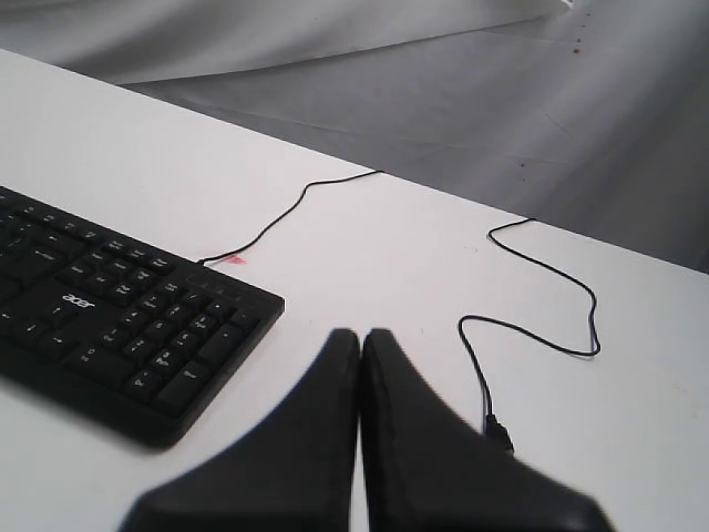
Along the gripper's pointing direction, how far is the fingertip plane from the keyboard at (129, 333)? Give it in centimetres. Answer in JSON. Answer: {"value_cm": 20.2}
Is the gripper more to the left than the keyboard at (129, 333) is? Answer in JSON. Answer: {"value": false}
